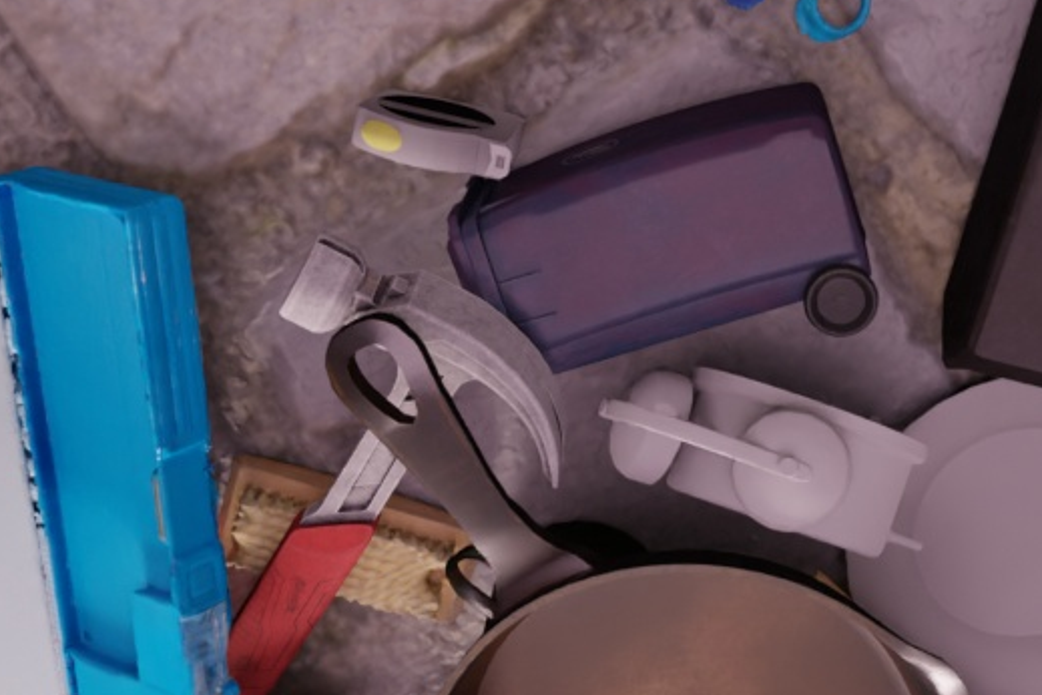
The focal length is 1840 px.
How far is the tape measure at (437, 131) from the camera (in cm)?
75.1
